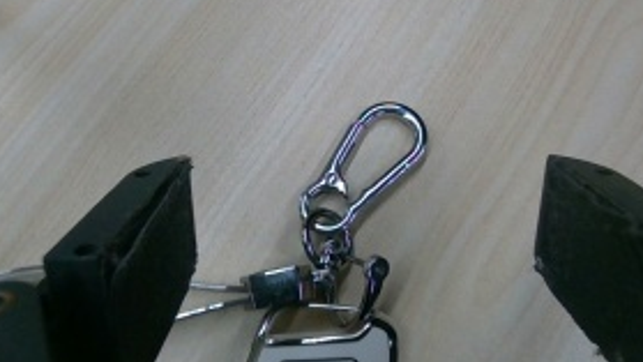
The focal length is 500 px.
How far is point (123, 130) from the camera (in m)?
0.155
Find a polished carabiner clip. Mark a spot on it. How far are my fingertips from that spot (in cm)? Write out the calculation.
Where the fingertips would meet: pixel (370, 183), depth ≈ 11.4 cm
Polished carabiner clip: pixel (328, 185), depth ≈ 14.3 cm
Forward = object depth − fingertip depth = 14.3 − 11.4 = 2.9 cm
Right of the fingertips ≈ -0.9 cm
Down from the fingertips ≈ 0.3 cm
Distance = √(forward² + right² + down²) = √(2.9² + (-0.9)² + 0.3²) = 3.1 cm
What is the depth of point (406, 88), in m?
0.155
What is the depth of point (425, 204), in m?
0.144
